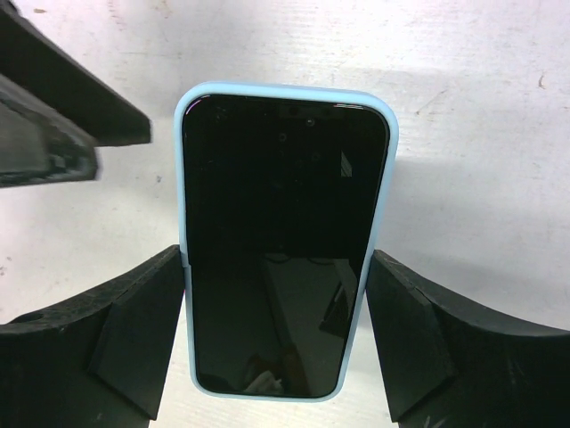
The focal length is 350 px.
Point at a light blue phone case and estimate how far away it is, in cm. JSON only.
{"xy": [226, 88], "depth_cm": 11.2}
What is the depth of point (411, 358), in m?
0.096
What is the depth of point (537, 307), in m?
0.198
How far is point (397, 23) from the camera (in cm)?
21.0
